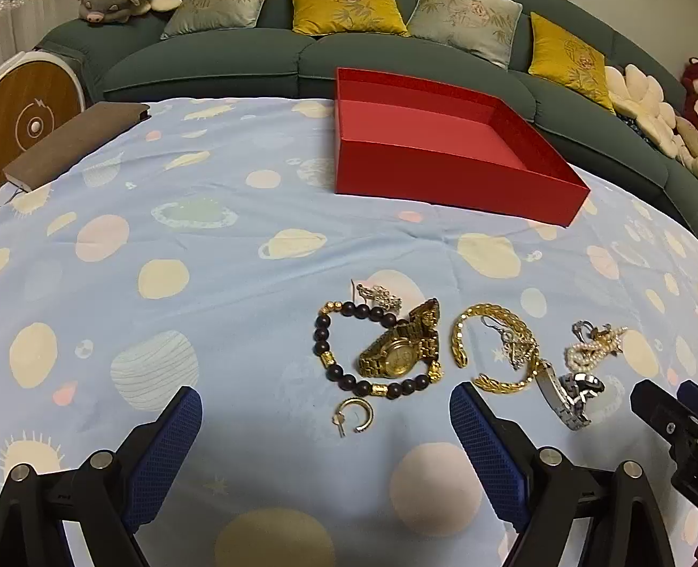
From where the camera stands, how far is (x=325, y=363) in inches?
6.46

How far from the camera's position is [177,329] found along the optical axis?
0.546 ft

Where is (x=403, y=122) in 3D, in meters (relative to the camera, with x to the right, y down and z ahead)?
(0.071, -0.203, 0.380)

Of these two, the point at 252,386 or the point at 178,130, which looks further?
the point at 178,130

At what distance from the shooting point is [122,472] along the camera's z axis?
0.06 metres

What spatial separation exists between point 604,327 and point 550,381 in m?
0.10

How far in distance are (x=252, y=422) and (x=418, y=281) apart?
0.13m

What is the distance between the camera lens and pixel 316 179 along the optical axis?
274 mm

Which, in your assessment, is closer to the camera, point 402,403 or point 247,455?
point 247,455

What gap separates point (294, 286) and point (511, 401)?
0.14 metres

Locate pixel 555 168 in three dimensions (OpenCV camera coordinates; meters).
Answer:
(0.227, -0.128, 0.298)

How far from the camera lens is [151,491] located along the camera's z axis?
2.47 inches

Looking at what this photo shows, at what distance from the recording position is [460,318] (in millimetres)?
189

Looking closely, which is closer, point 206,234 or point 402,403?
point 402,403

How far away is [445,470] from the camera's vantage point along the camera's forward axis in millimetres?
136

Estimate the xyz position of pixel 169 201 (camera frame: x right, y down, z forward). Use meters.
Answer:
(-0.146, -0.070, 0.239)

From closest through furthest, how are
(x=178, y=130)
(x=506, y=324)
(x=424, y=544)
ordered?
1. (x=424, y=544)
2. (x=506, y=324)
3. (x=178, y=130)

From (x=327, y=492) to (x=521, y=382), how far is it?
0.400 ft

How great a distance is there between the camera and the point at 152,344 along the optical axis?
158mm

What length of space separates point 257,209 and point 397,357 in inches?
6.06

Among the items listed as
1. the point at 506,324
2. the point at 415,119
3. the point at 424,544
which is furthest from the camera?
the point at 415,119

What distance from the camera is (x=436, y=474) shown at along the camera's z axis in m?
0.14

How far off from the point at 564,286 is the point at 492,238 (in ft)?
0.24
